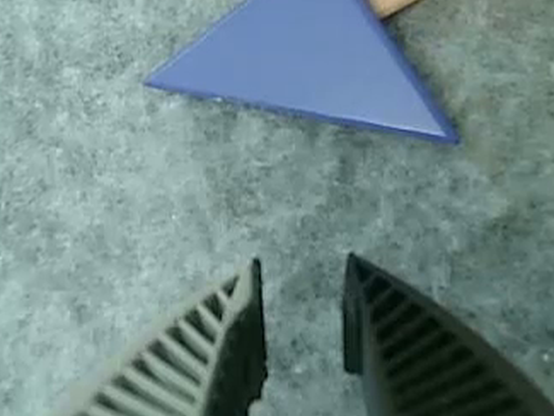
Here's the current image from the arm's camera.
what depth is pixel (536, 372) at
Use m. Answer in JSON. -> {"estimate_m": 0.142}
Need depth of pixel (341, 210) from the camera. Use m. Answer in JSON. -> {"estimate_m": 0.156}
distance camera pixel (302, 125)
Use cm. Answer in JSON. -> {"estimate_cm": 16.2}
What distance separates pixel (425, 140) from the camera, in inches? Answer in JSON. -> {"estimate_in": 6.1}
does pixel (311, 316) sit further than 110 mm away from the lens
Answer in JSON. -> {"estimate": true}
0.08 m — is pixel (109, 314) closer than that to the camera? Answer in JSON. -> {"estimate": false}
